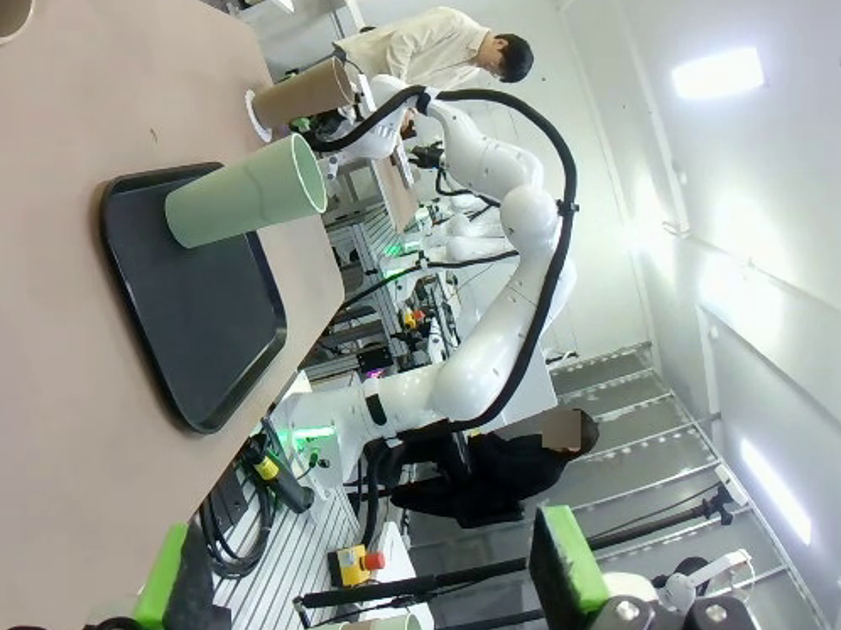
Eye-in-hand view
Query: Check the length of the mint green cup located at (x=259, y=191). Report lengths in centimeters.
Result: 17.1 cm.
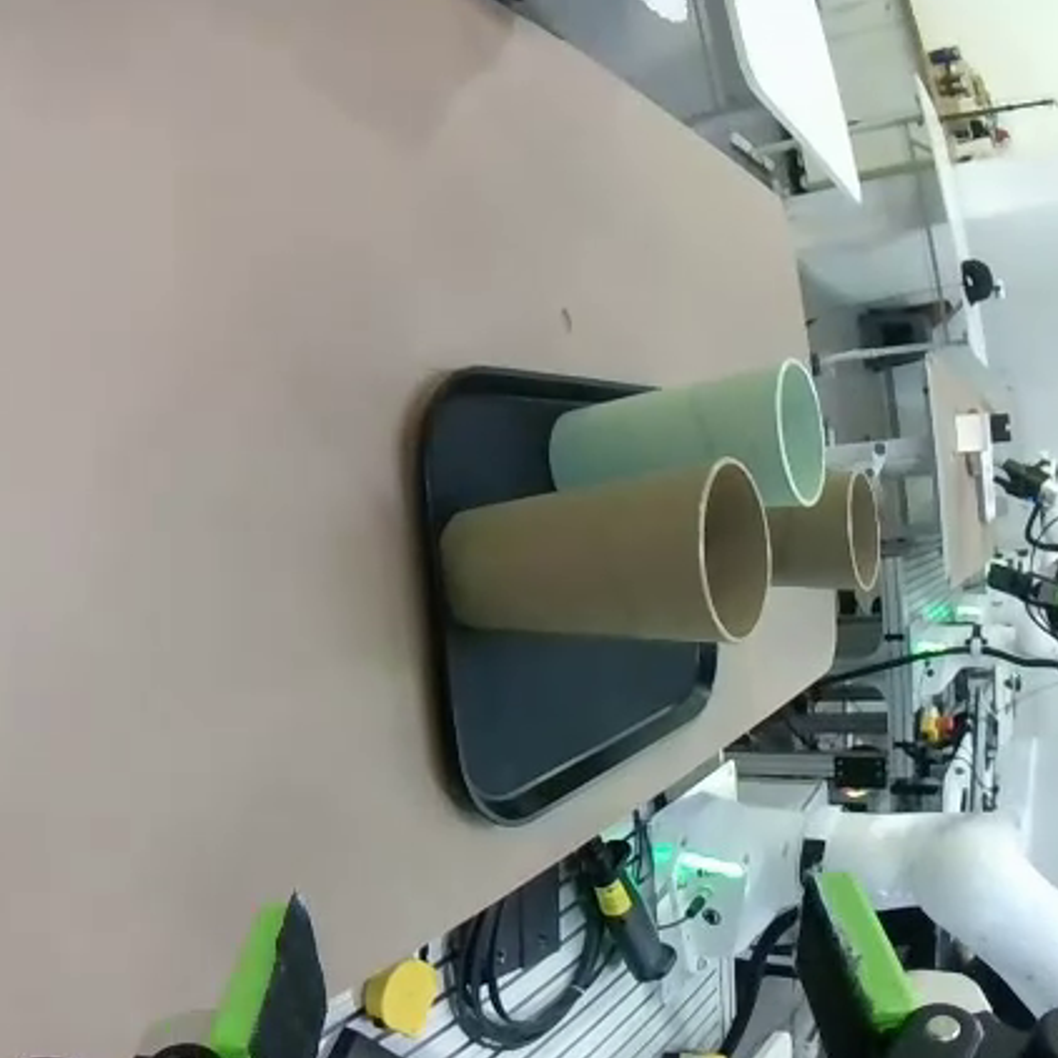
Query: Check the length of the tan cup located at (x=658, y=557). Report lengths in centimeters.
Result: 16.6 cm.
